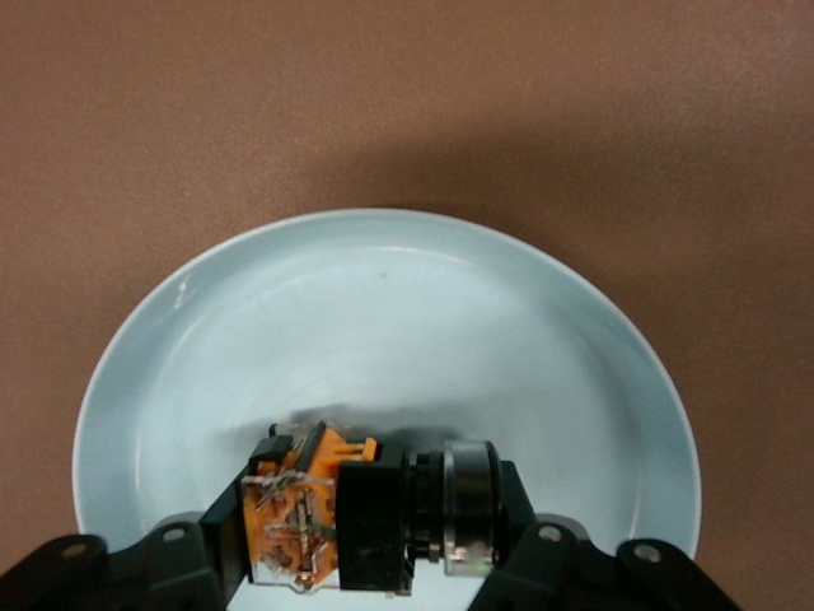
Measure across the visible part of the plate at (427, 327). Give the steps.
Real size ≈ 16.0 cm
Edge pixels: (93, 377), (672, 384)
Apparent size = √((672 - 93)² + (384 - 377)²) = 579 px
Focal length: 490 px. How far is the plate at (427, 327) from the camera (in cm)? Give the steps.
Distance from the camera = focal length × real size / apparent size = 490 × 16.0 / 579 = 13.5 cm
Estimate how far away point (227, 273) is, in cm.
13.9
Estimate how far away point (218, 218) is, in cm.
14.8
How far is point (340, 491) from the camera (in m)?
0.120
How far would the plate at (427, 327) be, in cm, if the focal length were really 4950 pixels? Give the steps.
Distance from the camera = focal length × real size / apparent size = 4950 × 16.0 / 579 = 136.8 cm
